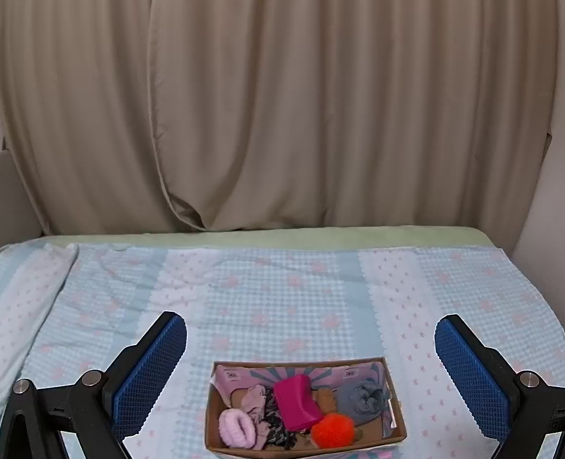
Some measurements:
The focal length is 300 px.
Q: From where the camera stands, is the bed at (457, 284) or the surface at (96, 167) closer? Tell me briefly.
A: The bed at (457, 284) sits closer.
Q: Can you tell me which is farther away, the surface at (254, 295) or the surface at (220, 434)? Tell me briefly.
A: The surface at (254, 295) is the farther one.
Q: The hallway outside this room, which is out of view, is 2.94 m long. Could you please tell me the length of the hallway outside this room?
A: The hallway is 2.94 m long.
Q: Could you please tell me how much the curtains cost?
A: Can't tell from the photo.
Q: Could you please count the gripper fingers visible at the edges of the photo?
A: There are two gripper fingers visible.
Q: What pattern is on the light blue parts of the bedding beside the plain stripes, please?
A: A small checked pattern.
